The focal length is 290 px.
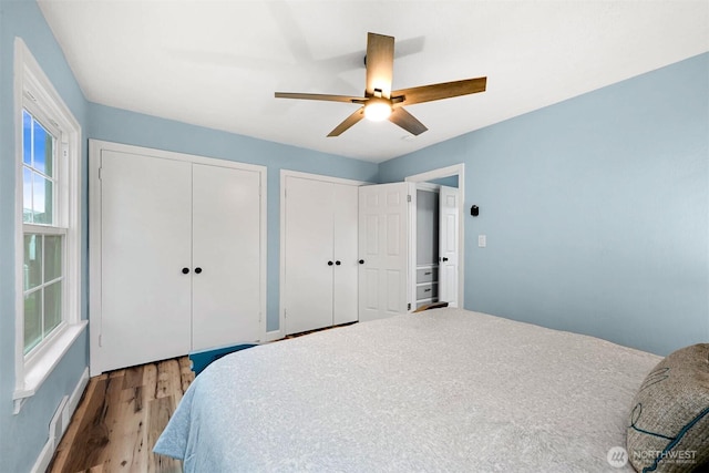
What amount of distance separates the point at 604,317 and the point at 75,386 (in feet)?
12.6

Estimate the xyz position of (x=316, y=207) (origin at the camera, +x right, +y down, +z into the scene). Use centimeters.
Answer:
(-48, -36, 370)

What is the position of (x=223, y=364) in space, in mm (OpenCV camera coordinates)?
(-563, 551, 1253)

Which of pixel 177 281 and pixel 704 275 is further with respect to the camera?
pixel 177 281

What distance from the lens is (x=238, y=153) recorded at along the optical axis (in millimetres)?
3156

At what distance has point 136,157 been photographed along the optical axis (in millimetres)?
2629

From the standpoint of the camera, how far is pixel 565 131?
236 cm

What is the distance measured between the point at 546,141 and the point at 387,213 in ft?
6.08

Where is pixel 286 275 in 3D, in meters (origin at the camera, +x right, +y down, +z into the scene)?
(-0.81, 0.46, 3.46)

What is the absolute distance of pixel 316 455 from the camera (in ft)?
2.31

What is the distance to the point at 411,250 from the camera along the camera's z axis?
11.8 ft

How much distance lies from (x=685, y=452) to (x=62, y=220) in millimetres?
3102

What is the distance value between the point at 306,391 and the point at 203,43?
192cm

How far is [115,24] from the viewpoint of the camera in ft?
5.07

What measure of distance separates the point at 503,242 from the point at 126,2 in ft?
10.2

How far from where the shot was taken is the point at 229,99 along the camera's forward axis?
236 centimetres

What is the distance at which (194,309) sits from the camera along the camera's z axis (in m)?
2.90

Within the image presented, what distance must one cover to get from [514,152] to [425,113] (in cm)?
91

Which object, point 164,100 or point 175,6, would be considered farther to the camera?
point 164,100

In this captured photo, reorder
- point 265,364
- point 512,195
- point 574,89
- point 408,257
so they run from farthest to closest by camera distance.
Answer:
1. point 408,257
2. point 512,195
3. point 574,89
4. point 265,364

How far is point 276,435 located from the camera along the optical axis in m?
0.78

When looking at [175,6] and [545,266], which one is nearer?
[175,6]

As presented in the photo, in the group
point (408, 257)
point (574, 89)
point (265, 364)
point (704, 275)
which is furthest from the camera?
point (408, 257)
